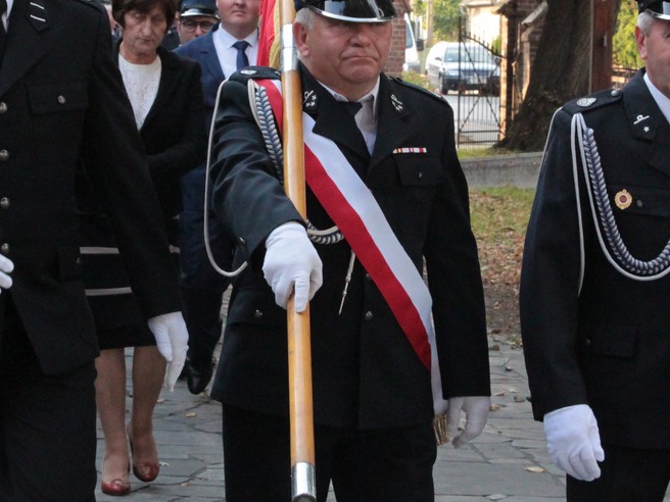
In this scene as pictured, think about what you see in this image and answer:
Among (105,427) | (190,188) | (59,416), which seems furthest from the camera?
(190,188)

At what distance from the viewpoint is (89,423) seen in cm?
416

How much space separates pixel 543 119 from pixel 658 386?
2116 centimetres

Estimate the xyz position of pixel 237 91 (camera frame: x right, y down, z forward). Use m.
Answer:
(-0.25, -0.40, 4.38)

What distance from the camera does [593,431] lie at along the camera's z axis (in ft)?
13.7

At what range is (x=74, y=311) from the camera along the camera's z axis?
13.8 ft

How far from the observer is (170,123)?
752 cm

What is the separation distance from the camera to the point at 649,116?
4448 millimetres

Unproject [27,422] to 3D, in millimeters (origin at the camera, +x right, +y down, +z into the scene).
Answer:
(-715, 399, 4089)

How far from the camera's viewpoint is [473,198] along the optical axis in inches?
849

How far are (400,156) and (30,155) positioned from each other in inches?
35.0

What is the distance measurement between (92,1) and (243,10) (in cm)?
441

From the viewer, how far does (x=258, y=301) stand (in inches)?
167

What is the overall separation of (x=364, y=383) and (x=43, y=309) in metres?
0.77

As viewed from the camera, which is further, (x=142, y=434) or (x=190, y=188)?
(x=190, y=188)

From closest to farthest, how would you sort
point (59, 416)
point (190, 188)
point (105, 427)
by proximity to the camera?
point (59, 416), point (105, 427), point (190, 188)

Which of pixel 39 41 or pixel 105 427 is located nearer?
pixel 39 41

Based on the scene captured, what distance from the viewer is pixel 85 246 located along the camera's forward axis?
6.33 m

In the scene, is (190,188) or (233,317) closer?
(233,317)

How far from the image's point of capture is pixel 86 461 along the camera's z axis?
4.10 metres

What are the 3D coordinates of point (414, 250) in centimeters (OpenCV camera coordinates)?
(19, 0, 425)

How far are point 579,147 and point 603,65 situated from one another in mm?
8301

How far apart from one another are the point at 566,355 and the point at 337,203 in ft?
2.22
